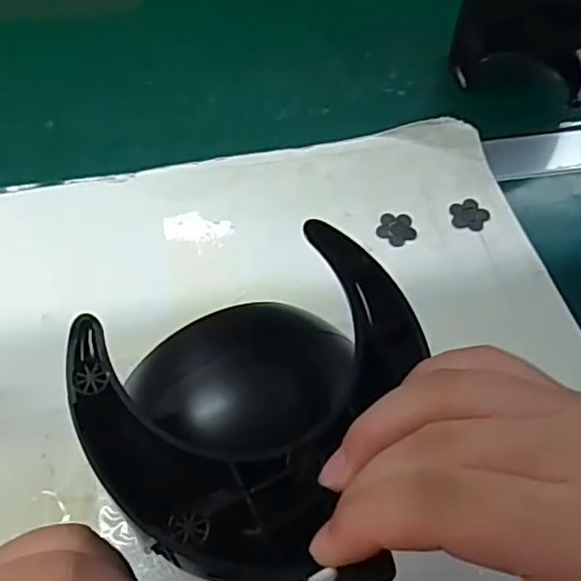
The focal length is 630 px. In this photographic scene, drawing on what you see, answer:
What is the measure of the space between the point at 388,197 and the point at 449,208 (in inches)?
1.66

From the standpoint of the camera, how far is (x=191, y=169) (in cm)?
45.0

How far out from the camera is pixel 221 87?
511 millimetres

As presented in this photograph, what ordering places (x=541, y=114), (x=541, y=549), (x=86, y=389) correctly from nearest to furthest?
(x=541, y=549)
(x=86, y=389)
(x=541, y=114)

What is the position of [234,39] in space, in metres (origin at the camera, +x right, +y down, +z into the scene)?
(-0.048, -0.210, 0.546)

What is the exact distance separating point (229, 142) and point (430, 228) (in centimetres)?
16.2

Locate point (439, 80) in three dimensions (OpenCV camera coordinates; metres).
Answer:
(0.122, -0.172, 0.536)

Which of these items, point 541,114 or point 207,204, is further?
point 541,114

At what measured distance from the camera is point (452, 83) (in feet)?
1.748

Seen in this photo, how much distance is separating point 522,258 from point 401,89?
188mm

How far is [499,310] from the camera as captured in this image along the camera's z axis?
0.393 metres

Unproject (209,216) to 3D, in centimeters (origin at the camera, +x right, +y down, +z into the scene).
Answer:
(-5.4, -4.9, 42.3)

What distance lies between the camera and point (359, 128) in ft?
1.593

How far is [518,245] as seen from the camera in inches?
16.57

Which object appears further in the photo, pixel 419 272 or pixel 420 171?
pixel 420 171

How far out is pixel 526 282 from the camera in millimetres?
404

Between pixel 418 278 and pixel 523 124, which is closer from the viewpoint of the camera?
pixel 418 278

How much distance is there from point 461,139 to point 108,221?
0.837 ft

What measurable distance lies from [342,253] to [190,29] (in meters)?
0.405

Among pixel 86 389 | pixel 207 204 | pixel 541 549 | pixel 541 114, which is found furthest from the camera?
pixel 541 114

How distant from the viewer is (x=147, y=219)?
418 mm

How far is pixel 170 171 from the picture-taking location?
447 millimetres

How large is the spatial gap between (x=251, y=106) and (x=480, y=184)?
183 millimetres
